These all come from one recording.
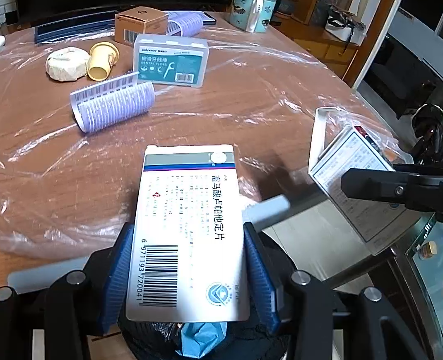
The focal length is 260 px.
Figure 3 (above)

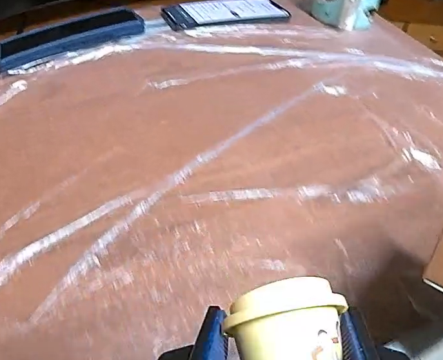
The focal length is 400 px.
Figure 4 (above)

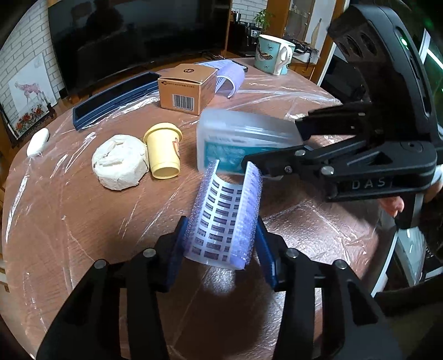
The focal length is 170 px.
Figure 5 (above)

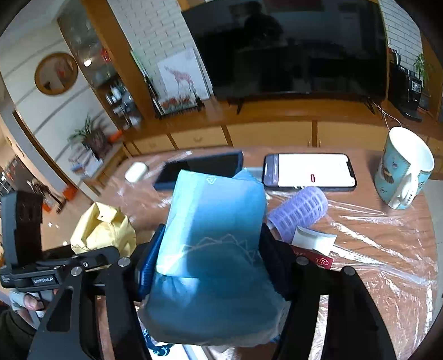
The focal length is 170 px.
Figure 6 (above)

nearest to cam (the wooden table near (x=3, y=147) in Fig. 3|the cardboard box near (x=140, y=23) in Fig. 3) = wooden table
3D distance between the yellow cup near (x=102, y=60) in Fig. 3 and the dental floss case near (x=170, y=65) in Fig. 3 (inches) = 3.1
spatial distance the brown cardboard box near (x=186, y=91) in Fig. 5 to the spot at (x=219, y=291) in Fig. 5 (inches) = 7.8
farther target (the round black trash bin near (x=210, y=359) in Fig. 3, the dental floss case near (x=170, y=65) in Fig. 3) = round black trash bin
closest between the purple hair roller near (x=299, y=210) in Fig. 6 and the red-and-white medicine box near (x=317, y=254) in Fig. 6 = red-and-white medicine box
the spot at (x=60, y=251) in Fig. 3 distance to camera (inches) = 5.5
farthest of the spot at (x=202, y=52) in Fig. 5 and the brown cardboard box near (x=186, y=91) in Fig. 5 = spot at (x=202, y=52) in Fig. 5
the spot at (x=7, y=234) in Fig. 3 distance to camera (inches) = 5.1
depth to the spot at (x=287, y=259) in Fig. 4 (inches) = 8.1
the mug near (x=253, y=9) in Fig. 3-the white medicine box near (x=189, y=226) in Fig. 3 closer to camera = white medicine box
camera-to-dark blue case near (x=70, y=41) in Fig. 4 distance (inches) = 14.0
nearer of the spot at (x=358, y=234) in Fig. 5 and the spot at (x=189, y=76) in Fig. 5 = spot at (x=358, y=234) in Fig. 5
